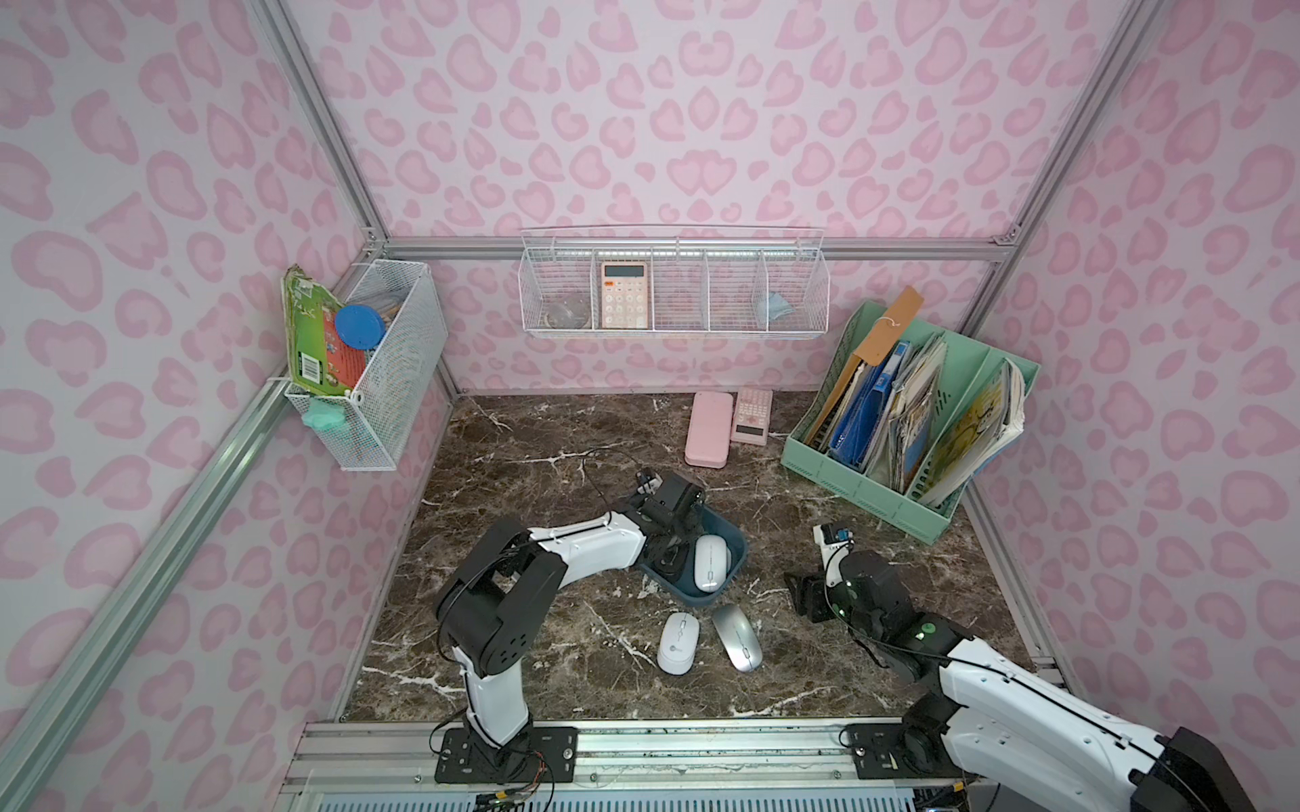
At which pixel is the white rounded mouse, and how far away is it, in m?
(713, 560), 0.927 m
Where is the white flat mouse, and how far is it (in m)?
(677, 648), 0.824 m
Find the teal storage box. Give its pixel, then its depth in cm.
(685, 586), 91.9 cm
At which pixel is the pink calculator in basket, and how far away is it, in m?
(624, 286), 0.960 m
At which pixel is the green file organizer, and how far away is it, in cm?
(894, 425), 87.5 cm
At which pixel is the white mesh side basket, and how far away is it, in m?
(405, 294), 0.845 m
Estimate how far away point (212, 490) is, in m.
0.586
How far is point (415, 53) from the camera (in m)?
0.750
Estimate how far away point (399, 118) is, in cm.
82.0
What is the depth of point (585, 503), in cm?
103.7
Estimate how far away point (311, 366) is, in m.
0.693
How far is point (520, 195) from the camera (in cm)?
91.4
